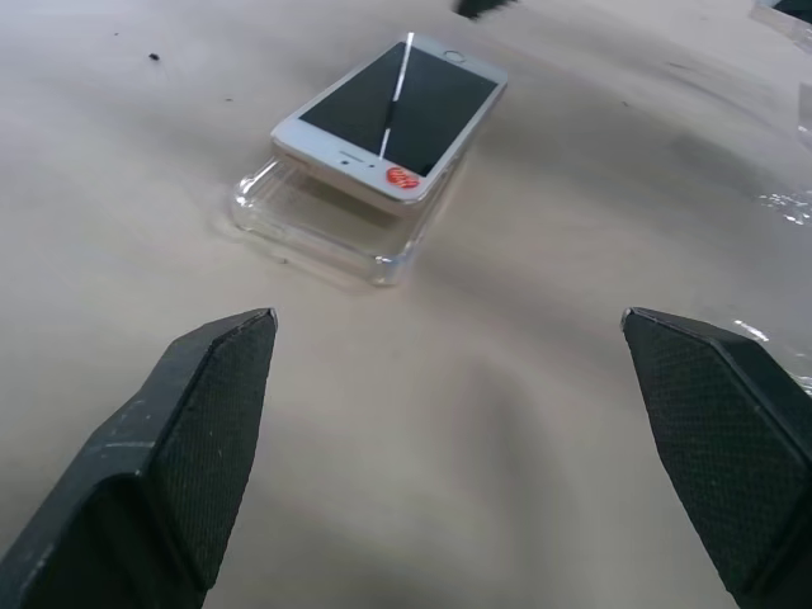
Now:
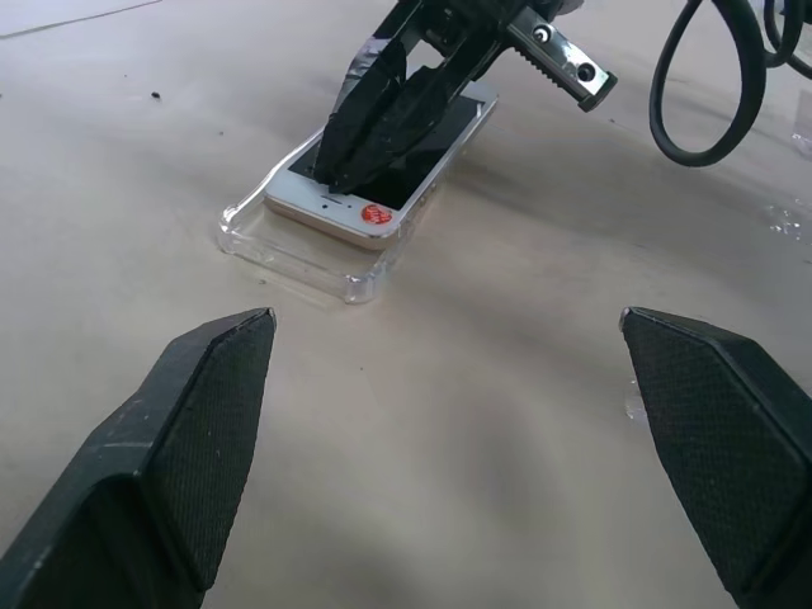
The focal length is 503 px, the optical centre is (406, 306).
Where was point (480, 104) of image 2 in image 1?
[494, 84]
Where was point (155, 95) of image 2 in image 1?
[153, 57]
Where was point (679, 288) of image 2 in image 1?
[698, 272]
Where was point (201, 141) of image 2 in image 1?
[207, 106]
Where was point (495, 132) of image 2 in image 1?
[508, 109]
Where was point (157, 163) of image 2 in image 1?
[162, 127]
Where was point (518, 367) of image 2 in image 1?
[552, 348]
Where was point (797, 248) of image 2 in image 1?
[804, 234]
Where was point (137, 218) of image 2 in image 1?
[144, 186]
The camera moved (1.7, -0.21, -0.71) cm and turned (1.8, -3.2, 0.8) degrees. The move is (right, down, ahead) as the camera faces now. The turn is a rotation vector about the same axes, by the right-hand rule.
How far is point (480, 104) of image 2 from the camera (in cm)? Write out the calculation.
Match in image 1: (494, 84)
Lens distortion: small
Corrected for the turn = (494, 84) rotated by (-1.8, 3.2, -0.8) degrees = (519, 99)
Parallax in x = 519 - 480 = 39 px
Pixels from centre = 519 - 406 = 113 px
Depth = (focal length × move right - pixels from centre × move ahead) / parallax = (503 × 1.7 - 113 × (-0.71)) / 39 = (855.1 - (-80.23)) / 39 = 935.33 / 39 = 24.0 cm
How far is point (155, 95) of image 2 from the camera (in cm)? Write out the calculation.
Match in image 1: (153, 57)
Lens distortion: small
Corrected for the turn = (153, 57) rotated by (-1.8, 3.2, -0.8) degrees = (187, 86)
Parallax in x = 187 - 155 = 32 px
Pixels from centre = 187 - 406 = -219 px
Depth = (focal length × move right - pixels from centre × move ahead) / parallax = (503 × 1.7 - (-219) × (-0.71)) / 32 = (855.1 - 155.49) / 32 = 699.61 / 32 = 21.9 cm
